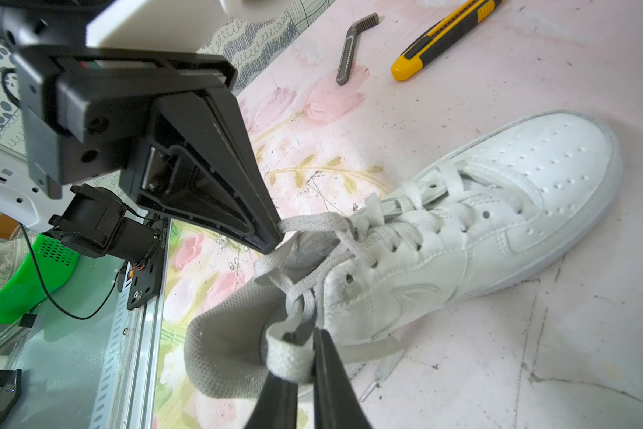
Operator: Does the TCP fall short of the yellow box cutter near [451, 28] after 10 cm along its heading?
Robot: Yes
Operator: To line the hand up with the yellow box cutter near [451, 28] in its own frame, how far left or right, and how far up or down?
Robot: The gripper should go 16.4 cm to the right and 12.7 cm up.
